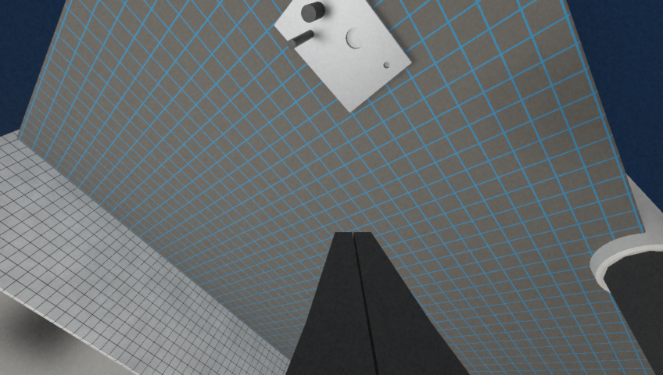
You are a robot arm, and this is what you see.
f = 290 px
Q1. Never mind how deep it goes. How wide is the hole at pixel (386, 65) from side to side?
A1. 0.6 centimeters

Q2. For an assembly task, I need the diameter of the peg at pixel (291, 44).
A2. 0.7 centimeters

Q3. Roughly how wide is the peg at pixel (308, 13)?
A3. 1.3 centimeters

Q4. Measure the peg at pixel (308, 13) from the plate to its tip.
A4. 2.7 centimeters

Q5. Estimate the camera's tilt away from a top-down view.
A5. 40°

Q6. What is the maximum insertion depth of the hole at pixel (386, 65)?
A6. 0.5 centimeters

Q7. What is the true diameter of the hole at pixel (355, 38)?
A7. 1.8 centimeters

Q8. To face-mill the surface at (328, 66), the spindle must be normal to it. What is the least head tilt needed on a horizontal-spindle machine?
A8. 90°

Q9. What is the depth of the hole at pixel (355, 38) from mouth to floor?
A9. 0.5 centimeters

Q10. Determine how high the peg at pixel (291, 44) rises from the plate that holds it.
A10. 4.8 centimeters

